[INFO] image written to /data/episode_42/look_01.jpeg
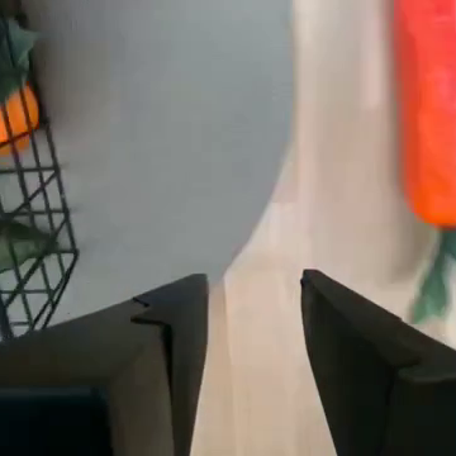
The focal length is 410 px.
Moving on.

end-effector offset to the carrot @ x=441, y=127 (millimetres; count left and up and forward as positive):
[-86, 36, 77]
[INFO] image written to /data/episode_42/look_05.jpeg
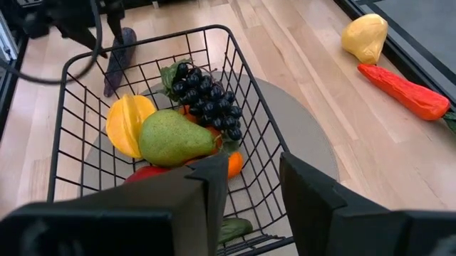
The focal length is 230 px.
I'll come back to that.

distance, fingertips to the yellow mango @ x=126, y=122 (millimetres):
254
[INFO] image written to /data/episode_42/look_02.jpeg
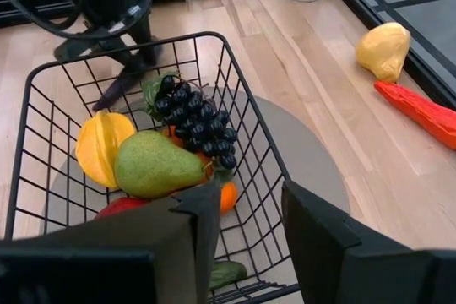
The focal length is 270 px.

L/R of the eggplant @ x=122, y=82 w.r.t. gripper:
left
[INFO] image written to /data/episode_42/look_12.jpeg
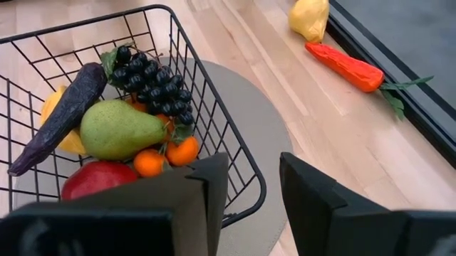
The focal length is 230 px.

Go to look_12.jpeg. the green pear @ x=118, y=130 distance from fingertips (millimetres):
207
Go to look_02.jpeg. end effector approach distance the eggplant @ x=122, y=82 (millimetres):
325
